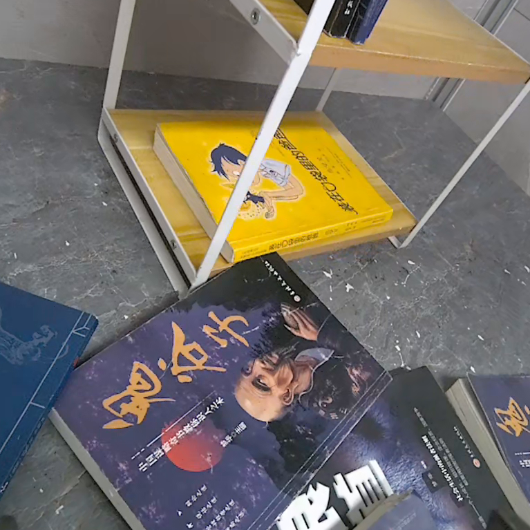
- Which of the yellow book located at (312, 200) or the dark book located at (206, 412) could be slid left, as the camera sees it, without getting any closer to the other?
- The dark book
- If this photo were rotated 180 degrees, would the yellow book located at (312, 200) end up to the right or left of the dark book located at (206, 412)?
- Left
